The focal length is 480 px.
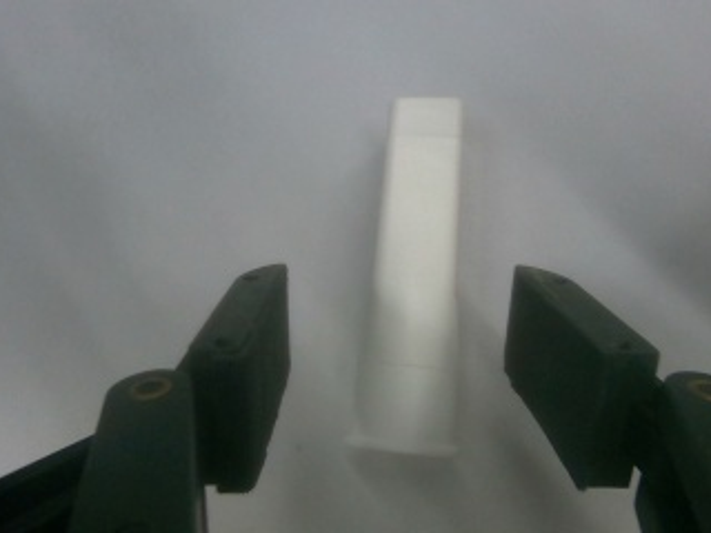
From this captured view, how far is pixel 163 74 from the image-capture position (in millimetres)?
166

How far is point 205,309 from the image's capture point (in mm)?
142

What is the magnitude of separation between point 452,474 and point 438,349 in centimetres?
3.6

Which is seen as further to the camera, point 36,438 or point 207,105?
point 207,105

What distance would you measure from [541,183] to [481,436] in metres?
0.071

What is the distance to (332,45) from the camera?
159 mm

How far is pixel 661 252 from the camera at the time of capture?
127 mm

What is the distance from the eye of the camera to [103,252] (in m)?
0.152

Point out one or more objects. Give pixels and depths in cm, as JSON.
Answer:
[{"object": "white rectangular plastic block", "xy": [421, 276], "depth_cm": 11.2}]

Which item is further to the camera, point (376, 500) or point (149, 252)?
point (149, 252)

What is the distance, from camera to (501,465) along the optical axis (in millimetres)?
120

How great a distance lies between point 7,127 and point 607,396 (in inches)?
7.91

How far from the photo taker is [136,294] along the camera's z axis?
5.77 inches

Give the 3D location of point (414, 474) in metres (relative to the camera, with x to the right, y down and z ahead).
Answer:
(0.015, 0.053, 0.122)

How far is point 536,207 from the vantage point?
13.5cm

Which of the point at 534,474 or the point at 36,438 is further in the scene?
the point at 36,438

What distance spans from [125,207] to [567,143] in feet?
0.449

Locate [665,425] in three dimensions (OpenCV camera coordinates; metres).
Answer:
(0.041, 0.021, 0.063)
